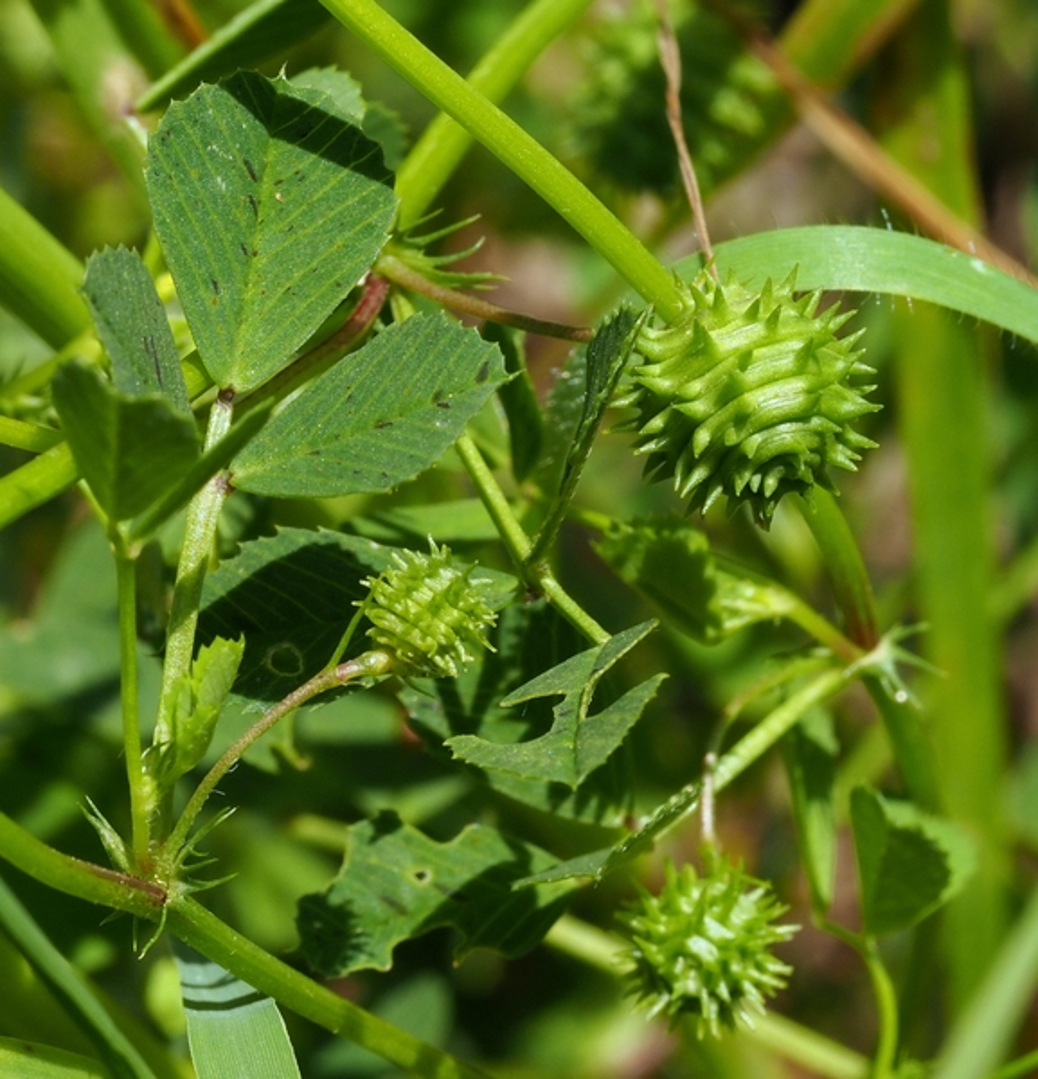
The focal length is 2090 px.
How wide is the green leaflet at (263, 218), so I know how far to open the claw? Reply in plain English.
The real-world width of the green leaflet at (263, 218) is close to 11 millimeters.

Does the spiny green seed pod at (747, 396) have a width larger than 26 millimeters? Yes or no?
no

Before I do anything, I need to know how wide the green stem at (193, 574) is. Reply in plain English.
A gripper closing on the green stem at (193, 574) needs an opening of about 1 millimeter.

